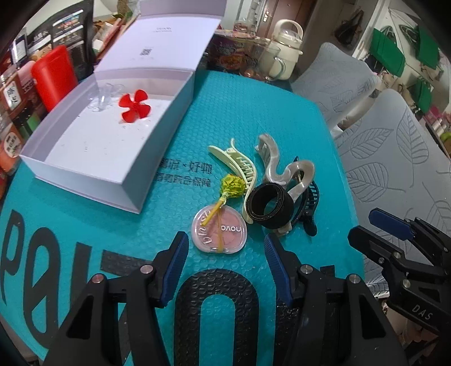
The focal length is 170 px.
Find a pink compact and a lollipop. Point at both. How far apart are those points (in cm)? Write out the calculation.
Pink compact: at (224, 234), depth ≈ 16.3 cm
Lollipop: at (232, 184), depth ≈ 17.7 cm
Gap in the image plane ≈ 4.9 cm
Depth gap = 17.7 - 16.3 = 1.4 cm
Straight-line distance = sqrt(gap in the image plane^2 + depth gap^2) = sqrt(4.9^2 + 1.4^2) = 5.1 cm
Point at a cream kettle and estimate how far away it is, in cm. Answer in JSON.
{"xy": [287, 55], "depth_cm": 33.0}
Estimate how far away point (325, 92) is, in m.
0.504
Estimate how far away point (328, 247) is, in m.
0.184
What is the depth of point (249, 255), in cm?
16.7
